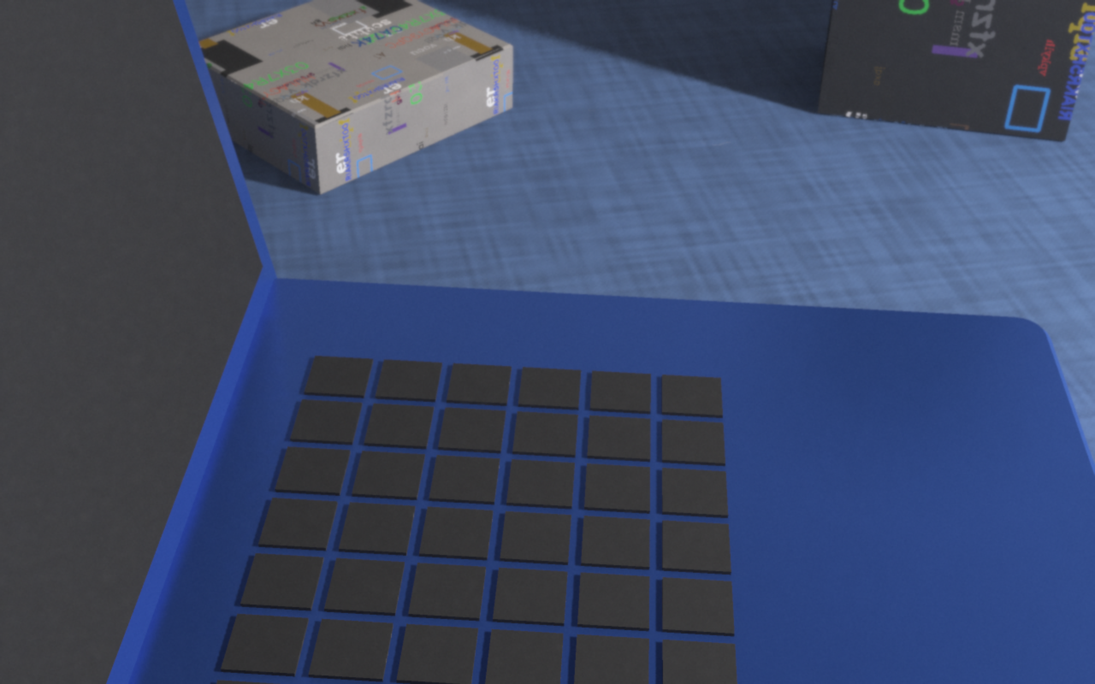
Could you tell me how far apart the spot at column 672, row 333 and the box at column 354, row 85 really are? [inches]
Approximately 6.2 inches
Say the depth of the box at column 354, row 85. [inches]
Approximately 20.1 inches
Less than 9 inches from the camera: is that where the spot at column 1038, row 592 is? Yes or no?
No
What's the range from the camera to the spot at column 578, row 227? [inches]
Approximately 19.3 inches
Which is farther out, the spot at column 269, row 221 or the spot at column 672, row 333?
The spot at column 269, row 221
Could you figure out which of the spot at column 955, row 354 and the spot at column 1063, row 26 is farther away?
The spot at column 1063, row 26
how far apart the spot at column 578, row 227 and the spot at column 269, row 221
[inches]
Approximately 4.0 inches
